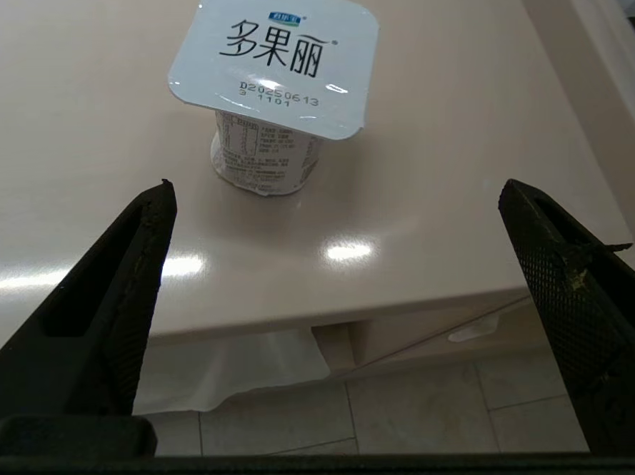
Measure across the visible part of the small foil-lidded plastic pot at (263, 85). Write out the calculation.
Real span: about 6.3 cm
Edge pixels: (175, 58), (364, 116)
Span in pixels = sqrt((364 - 175)^2 + (116 - 58)^2) = 198 px
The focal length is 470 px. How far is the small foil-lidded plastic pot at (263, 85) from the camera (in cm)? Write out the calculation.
Depth = focal length * real span / span in pixels = 470 * 6.3 / 198 = 15.0 cm
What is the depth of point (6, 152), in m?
0.190
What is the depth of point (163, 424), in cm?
93.6
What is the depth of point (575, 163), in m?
0.237
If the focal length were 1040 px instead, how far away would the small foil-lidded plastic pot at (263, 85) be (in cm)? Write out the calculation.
Depth = focal length * real span / span in pixels = 1040 * 6.3 / 198 = 33.1 cm
